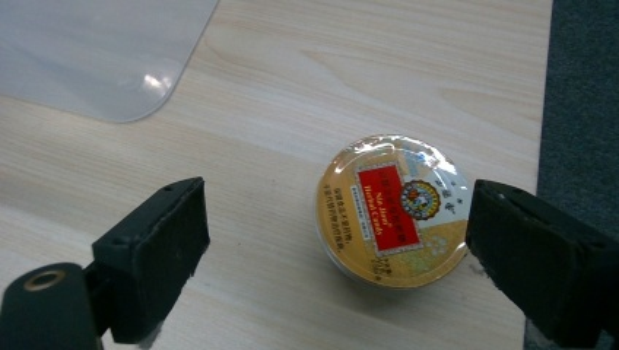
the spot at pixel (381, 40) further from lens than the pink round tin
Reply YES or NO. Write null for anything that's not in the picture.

null

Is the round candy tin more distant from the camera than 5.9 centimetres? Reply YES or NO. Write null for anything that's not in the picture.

YES.

